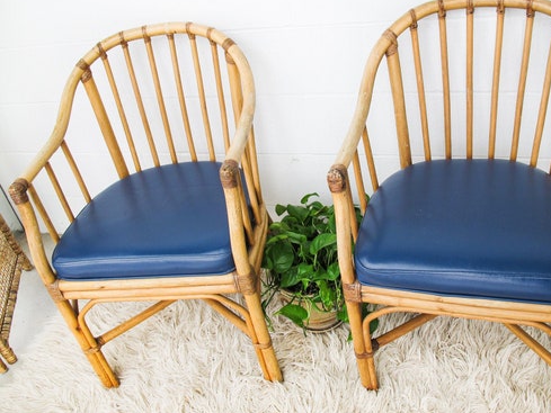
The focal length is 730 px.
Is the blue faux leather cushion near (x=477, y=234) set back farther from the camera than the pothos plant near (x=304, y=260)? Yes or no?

no

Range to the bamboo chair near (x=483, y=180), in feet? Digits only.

5.2

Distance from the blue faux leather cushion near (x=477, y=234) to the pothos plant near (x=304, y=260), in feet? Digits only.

1.6

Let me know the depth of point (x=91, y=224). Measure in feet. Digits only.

5.3

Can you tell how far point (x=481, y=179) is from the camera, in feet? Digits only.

5.2

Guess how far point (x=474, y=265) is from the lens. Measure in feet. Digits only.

4.5

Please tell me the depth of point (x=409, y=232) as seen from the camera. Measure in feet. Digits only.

4.8

